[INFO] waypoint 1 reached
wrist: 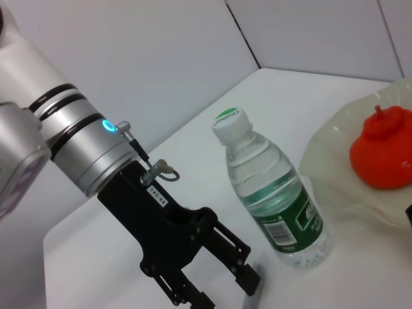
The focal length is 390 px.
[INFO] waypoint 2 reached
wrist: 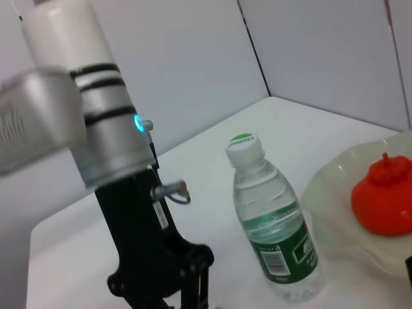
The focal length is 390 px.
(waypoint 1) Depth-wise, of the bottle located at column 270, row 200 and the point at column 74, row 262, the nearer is the bottle located at column 270, row 200.
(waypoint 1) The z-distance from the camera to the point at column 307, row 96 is 67.9 centimeters.
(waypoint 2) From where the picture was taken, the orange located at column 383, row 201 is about 40.9 centimeters away.
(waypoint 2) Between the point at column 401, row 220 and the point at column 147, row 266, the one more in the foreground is the point at column 147, row 266.
